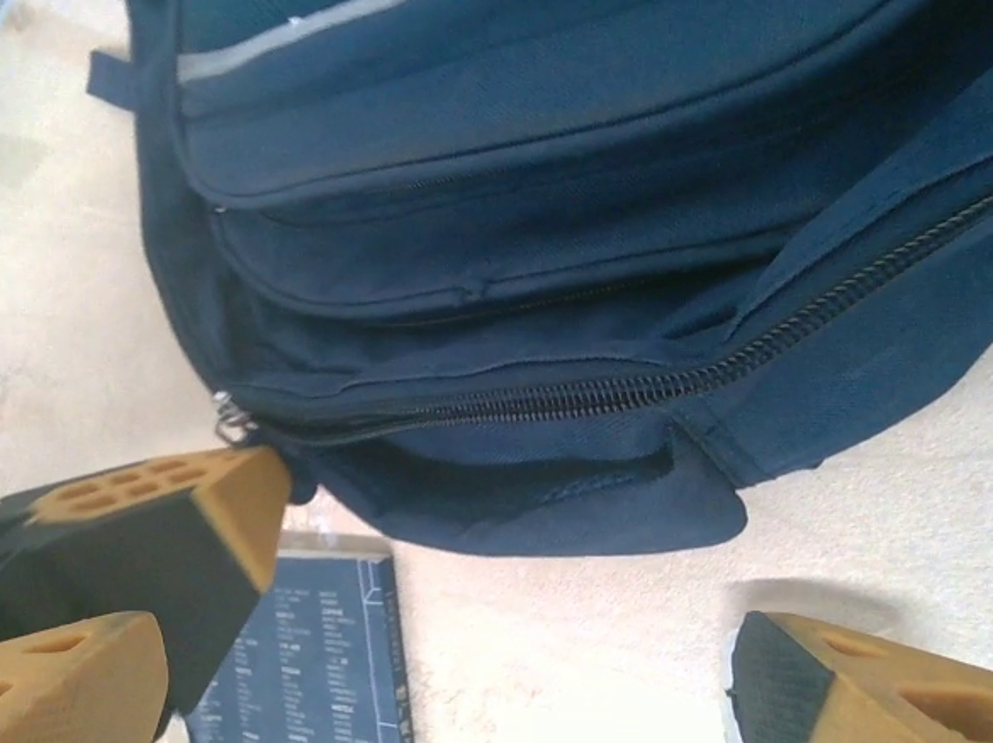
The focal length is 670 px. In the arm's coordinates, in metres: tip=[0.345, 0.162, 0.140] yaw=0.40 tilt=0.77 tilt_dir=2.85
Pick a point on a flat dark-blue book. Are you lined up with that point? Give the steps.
Flat dark-blue book: pixel (306, 696)
Where the gripper would land if lowered straight down: (649, 547)
Offset right in the image: about -0.167 m
Offset up in the image: about -0.095 m
Image right, in the arm's axes = (cos(yaw), sin(yaw)) = (cos(0.40), sin(0.40)) = (0.921, 0.389)
Image up, in the arm's axes = (-sin(yaw), cos(yaw)) = (-0.389, 0.921)
Move = offset right * image right + offset up * image up = -0.167 * (0.921, 0.389) + (-0.095) * (-0.389, 0.921) = (-0.117, -0.152) m
New position = tip + move = (0.345, 0.162) + (-0.117, -0.152) = (0.228, 0.010) m
Distance to move = sqrt((-0.117)^2 + (-0.152)^2) = 0.192 m
Lined up (within 0.02 m)? 0.192 >= 0.02, so no
